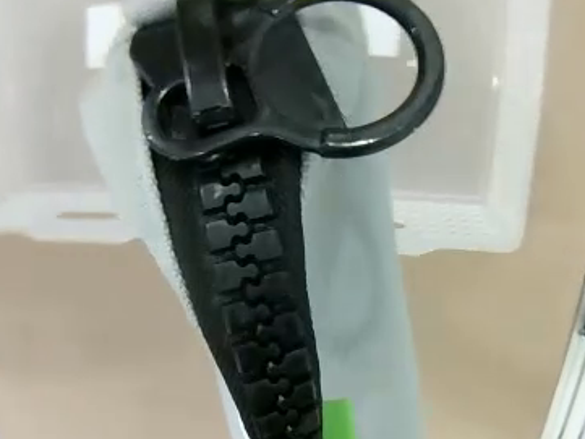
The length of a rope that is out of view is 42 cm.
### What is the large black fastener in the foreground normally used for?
It is a zipper, which is normally used to join or separate two edges of fabric.

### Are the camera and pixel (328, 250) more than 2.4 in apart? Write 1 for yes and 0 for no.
1

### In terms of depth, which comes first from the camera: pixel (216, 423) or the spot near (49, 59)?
The spot near (49, 59).

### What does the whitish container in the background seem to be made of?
Translucent plastic

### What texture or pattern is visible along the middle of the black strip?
It has a raised row of chunky, interlocking teeth.

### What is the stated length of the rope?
42 cm

